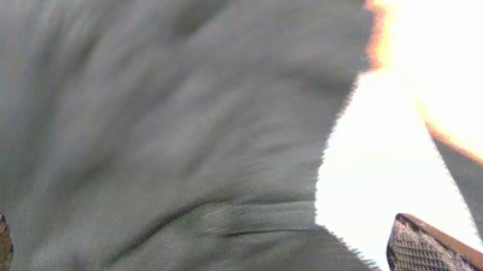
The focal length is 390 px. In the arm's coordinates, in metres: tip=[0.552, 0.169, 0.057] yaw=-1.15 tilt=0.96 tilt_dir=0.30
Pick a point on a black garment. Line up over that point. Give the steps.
Black garment: at (104, 100)
Going straight down, the gripper lands at: (172, 258)
Offset right in the image ≈ -0.034 m
Offset up in the image ≈ 0.066 m
Image right, in the arm's axes = (cos(yaw), sin(yaw)) = (cos(-1.15), sin(-1.15)) = (0.408, -0.913)
Image up, in the arm's axes = (-sin(yaw), cos(yaw)) = (0.913, 0.408)
Move = offset right * image right + offset up * image up = -0.034 * (0.408, -0.913) + 0.066 * (0.913, 0.408) = (0.046, 0.058) m
New position = tip + move = (0.552, 0.169) + (0.046, 0.058) = (0.598, 0.227) m
Length of the move = sqrt(0.046^2 + 0.058^2) = 0.074 m
Lined up to begin with (within 0.02 m)? 0.074 >= 0.02, so no
